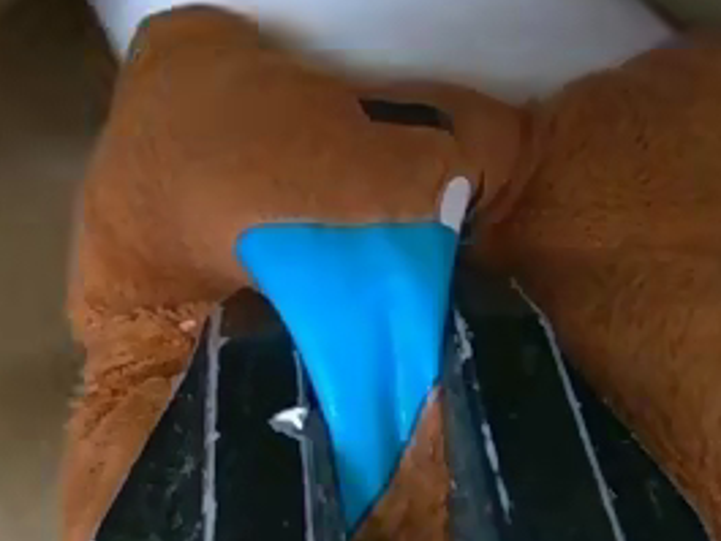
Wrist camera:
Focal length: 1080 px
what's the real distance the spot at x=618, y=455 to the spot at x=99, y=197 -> ~57 mm
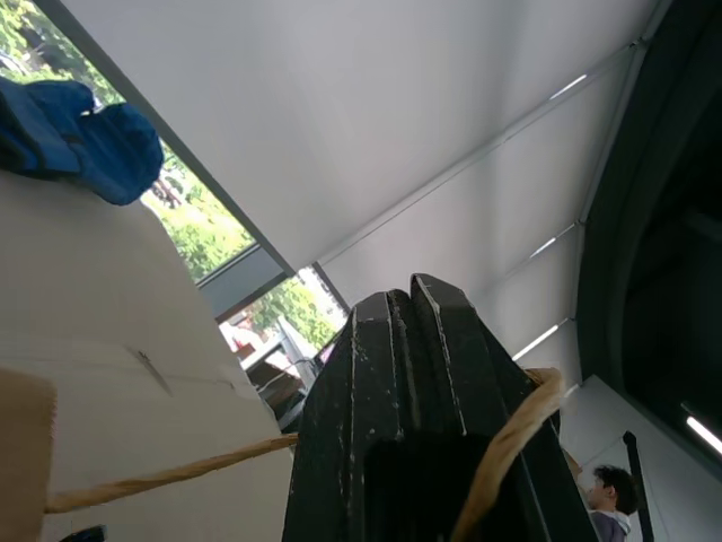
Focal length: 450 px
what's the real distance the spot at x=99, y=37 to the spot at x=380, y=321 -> ~808 mm
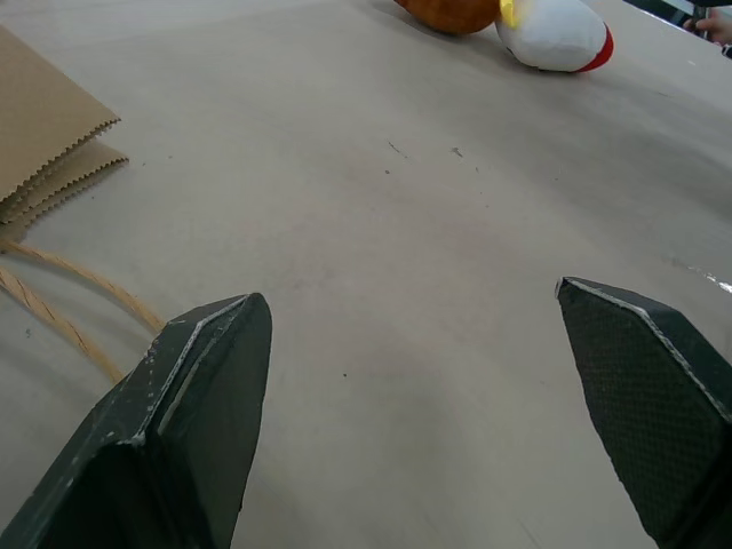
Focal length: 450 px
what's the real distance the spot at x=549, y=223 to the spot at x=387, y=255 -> ~93 mm
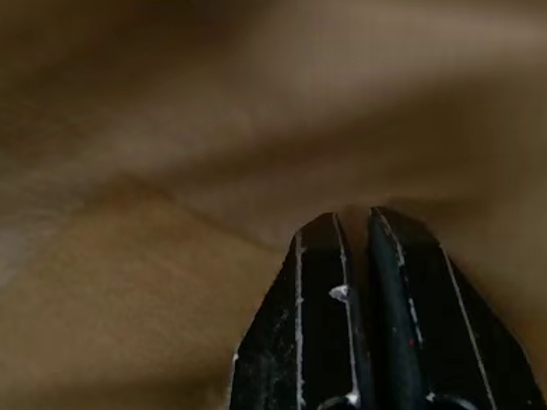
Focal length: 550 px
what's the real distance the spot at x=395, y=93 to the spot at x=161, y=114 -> ~46 mm
